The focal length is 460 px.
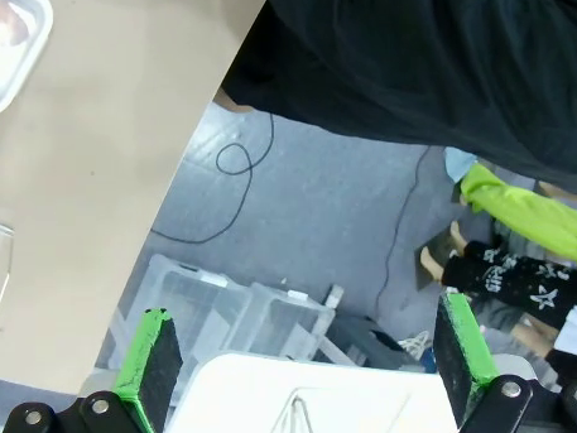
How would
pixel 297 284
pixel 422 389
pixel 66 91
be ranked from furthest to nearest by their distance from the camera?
1. pixel 297 284
2. pixel 422 389
3. pixel 66 91

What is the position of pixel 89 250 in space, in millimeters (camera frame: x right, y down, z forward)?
(-244, 42, 527)

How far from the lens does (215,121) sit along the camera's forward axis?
4.948 feet

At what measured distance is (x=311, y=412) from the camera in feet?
2.840

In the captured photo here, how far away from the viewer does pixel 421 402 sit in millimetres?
1118

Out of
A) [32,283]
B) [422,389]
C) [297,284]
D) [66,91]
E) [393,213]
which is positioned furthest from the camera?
[393,213]

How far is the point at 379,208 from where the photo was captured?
2.015 metres

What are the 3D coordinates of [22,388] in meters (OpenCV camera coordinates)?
(-0.982, 0.635, 1.417)

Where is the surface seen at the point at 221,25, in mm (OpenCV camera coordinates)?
(-83, -233, 527)

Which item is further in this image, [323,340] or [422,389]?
[323,340]

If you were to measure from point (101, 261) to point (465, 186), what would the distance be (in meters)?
1.997

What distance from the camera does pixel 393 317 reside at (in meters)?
2.334

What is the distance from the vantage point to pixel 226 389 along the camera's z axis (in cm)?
71.7

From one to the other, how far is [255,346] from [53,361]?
1.337m

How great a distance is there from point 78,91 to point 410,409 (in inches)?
41.68

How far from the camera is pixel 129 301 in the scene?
1.524 meters

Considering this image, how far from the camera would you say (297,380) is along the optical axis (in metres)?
0.811

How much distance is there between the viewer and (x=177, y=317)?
1618mm

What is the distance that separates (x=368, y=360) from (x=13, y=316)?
1665 millimetres

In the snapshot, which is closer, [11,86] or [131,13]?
[11,86]

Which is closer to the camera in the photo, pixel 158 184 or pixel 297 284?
pixel 158 184

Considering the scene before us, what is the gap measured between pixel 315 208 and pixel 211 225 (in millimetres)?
437

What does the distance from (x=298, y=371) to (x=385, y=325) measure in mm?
1618
